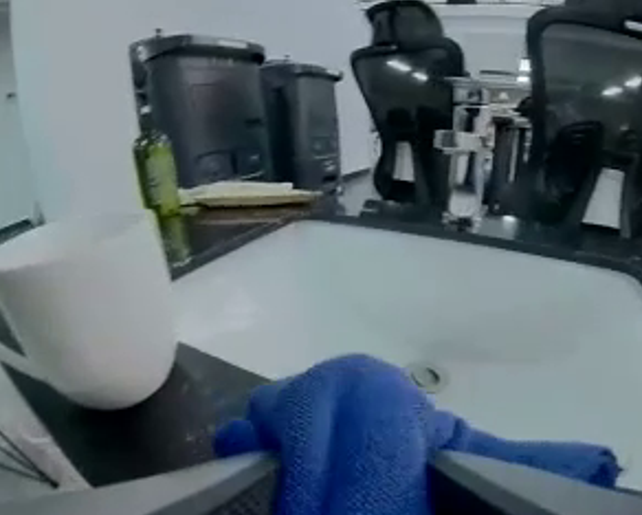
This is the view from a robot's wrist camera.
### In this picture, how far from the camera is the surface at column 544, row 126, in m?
0.716 meters

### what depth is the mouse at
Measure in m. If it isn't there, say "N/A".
N/A

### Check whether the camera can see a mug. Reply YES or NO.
YES

